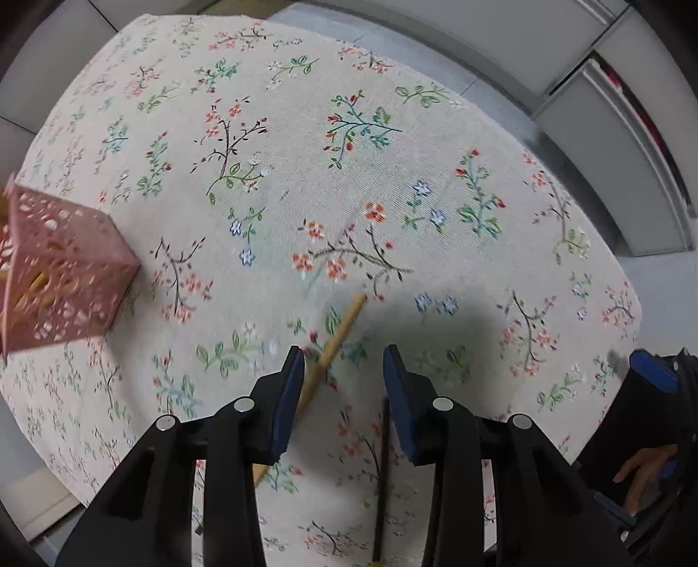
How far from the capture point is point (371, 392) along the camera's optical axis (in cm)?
12.3

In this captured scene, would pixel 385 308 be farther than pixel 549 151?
No

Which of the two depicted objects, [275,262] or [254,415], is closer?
[254,415]

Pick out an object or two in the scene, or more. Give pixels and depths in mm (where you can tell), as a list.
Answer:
- wooden chopstick [338,336]: 123 mm
- dark chopstick [384,480]: 122 mm
- pink perforated holder [61,271]
- floral tablecloth [306,183]: 123 mm

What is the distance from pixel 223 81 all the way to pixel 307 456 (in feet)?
0.769

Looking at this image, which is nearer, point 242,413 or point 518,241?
point 242,413

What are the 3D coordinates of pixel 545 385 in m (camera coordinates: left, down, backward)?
(-0.120, 0.058, -0.120)

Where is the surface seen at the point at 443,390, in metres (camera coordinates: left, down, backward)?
(-0.049, 0.051, -0.122)

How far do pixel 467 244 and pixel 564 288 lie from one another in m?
0.072

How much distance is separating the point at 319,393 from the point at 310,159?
0.378ft

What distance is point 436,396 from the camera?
0.273 ft

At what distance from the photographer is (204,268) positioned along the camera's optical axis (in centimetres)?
12.5

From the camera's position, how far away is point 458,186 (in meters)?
0.121

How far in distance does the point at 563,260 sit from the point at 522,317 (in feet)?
0.152

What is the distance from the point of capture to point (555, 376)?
11.9 centimetres

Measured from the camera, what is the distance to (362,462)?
0.403ft

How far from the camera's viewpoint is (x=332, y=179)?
123 mm

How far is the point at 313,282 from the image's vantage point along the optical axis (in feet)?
0.404
